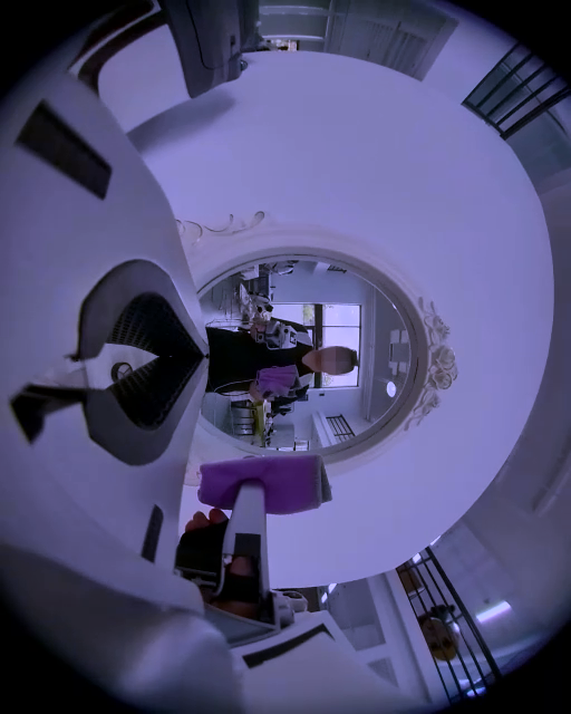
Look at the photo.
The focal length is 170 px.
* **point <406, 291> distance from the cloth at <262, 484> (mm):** 392
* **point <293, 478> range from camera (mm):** 132
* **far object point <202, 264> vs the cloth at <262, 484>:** point <202, 264>
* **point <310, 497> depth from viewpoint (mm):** 127
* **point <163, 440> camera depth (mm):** 56
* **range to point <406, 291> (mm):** 284
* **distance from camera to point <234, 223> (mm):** 266
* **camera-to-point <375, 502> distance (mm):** 355
